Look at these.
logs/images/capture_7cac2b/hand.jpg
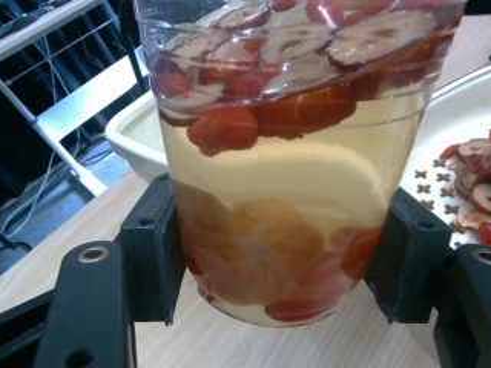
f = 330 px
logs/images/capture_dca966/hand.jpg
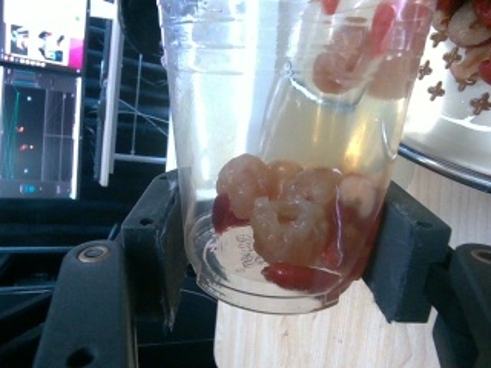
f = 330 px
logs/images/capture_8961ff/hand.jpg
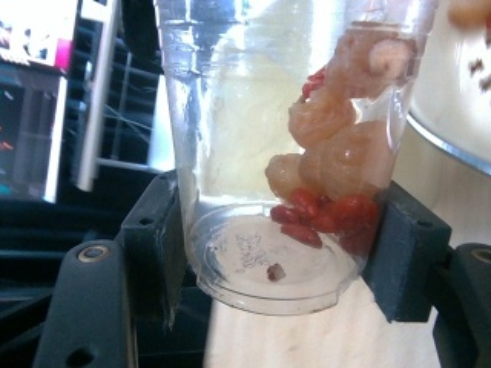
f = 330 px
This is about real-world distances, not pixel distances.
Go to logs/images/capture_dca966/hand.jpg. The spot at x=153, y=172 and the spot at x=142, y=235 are 1.979 m apart.
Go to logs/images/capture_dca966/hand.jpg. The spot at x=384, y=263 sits 0.084 m from the camera.
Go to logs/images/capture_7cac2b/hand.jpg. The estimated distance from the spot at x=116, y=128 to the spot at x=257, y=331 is 0.197 m.
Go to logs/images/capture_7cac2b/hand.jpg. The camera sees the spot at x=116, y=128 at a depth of 0.264 m.
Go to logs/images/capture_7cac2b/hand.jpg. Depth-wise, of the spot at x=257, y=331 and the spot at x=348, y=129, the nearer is the spot at x=348, y=129.
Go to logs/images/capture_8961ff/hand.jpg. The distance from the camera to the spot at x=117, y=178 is 1.881 m.
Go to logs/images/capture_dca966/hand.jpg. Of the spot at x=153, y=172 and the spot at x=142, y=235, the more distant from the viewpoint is the spot at x=153, y=172.
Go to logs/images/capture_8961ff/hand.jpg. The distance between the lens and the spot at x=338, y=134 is 0.068 m.
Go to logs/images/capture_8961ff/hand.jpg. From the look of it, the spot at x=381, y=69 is 0.064 m from the camera.
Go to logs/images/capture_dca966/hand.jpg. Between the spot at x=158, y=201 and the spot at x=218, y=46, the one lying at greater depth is the spot at x=158, y=201.
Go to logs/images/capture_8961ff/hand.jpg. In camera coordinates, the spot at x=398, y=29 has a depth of 0.061 m.
